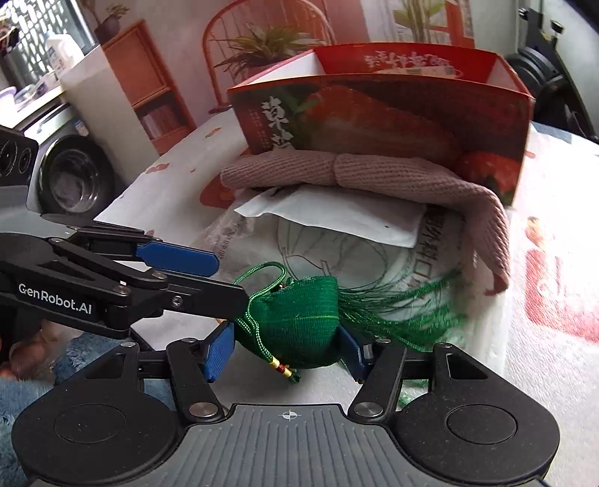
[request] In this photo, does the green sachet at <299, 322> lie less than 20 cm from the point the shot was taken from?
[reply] yes
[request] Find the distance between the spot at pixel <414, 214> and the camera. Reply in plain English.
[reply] 20.8 cm.
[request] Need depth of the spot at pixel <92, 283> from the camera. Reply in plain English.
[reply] I'd say 8.4 cm.
